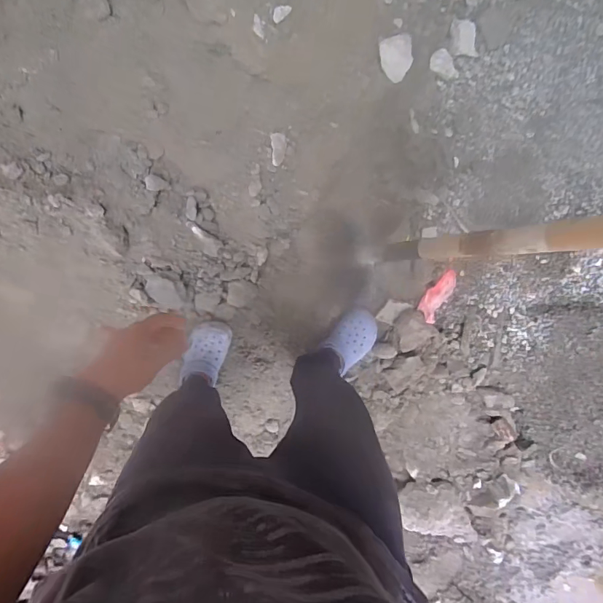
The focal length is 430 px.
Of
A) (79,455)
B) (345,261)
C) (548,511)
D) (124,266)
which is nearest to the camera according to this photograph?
(79,455)

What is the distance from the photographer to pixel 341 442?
0.738 m

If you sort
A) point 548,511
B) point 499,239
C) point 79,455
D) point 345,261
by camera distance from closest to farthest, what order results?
point 79,455, point 499,239, point 345,261, point 548,511

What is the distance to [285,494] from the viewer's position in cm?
51.0

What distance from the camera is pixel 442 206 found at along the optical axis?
1118 mm

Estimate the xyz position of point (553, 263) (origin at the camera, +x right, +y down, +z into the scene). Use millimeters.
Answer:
(685, -104, 1181)

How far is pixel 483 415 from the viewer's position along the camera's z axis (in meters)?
1.365

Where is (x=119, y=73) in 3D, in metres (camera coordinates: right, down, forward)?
(-0.368, -0.461, 0.876)

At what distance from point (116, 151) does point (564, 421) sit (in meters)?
1.483

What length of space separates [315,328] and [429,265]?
14.70 inches

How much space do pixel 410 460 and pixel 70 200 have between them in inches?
46.48

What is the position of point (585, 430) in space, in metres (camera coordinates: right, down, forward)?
(0.901, 0.410, 1.375)

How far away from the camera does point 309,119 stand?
0.984 meters

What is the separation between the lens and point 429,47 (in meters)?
0.912

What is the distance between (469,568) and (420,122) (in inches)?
54.51

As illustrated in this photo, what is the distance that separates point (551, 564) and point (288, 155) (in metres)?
1.576

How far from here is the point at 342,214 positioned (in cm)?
114.9

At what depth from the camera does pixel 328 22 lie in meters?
0.859

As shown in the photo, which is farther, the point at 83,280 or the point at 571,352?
the point at 571,352

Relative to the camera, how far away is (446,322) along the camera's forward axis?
129.1cm

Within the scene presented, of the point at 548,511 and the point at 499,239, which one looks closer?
the point at 499,239

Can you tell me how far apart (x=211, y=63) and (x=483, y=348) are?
1039mm

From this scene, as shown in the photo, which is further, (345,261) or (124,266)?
(345,261)
